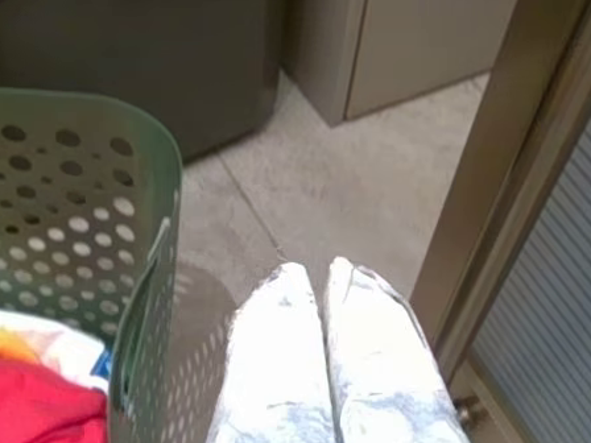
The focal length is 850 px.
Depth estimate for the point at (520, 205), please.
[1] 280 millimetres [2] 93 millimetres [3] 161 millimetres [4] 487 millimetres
4
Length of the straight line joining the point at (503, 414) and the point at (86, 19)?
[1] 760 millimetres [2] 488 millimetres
2
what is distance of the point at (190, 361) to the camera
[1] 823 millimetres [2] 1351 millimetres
1
